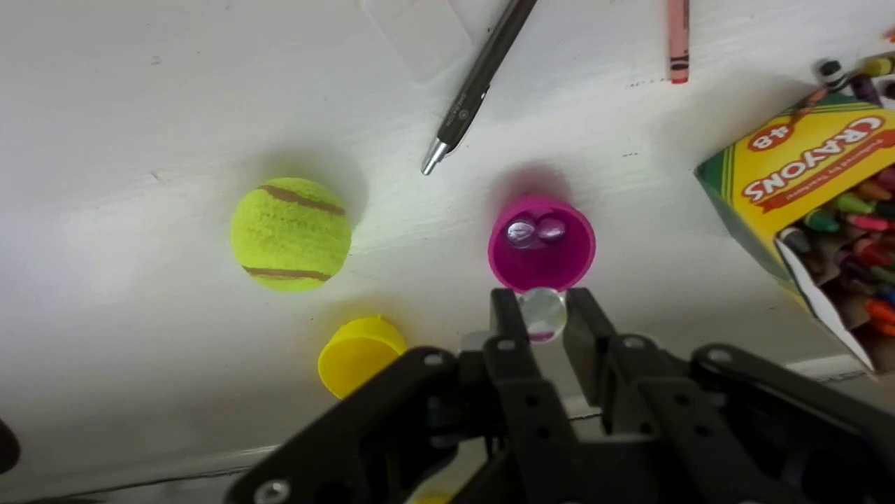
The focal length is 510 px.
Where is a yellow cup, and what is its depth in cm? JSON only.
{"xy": [358, 357], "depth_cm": 35.0}
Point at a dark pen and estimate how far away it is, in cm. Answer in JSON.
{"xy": [477, 87], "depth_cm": 26.6}
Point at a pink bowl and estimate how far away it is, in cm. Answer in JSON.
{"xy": [538, 264], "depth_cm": 30.7}
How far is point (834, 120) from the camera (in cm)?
24.3
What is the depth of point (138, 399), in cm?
39.2
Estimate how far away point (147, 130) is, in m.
0.290
